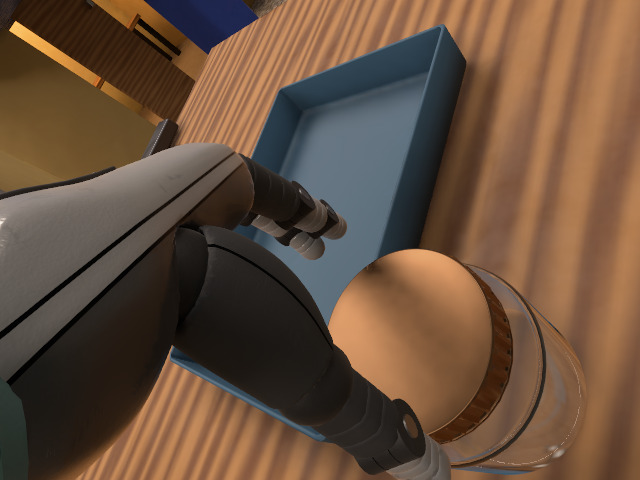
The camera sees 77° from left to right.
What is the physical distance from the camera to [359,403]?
4.19 inches

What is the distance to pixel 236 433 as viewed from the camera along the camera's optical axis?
391mm

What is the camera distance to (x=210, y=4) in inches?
91.17

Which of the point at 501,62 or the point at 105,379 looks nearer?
the point at 105,379

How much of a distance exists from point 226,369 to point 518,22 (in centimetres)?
41.5

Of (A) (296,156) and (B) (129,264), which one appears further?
(A) (296,156)

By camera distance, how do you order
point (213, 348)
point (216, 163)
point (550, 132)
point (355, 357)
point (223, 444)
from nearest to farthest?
point (213, 348) → point (216, 163) → point (355, 357) → point (550, 132) → point (223, 444)

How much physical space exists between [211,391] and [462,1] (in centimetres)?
50.3

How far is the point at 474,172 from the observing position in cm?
33.5

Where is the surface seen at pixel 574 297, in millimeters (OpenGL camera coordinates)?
(156, -35, -248)

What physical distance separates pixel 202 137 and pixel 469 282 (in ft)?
2.358

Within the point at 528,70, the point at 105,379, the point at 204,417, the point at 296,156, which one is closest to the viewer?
the point at 105,379

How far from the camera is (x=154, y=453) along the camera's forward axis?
1.526 ft

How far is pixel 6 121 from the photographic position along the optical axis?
2.517m

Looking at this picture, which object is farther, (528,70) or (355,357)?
(528,70)

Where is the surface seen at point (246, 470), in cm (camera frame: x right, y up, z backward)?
(-6.6, -20.7, -36.4)

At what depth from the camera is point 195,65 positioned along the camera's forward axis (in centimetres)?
410.3

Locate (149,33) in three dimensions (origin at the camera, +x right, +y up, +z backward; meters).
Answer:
(-2.086, 2.526, -4.962)

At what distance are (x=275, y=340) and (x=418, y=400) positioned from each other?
0.097 metres

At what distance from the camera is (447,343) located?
6.41 inches

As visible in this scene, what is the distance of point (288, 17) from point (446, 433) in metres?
0.776

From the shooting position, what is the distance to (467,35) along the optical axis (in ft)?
1.344

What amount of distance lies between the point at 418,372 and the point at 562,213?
0.179 m
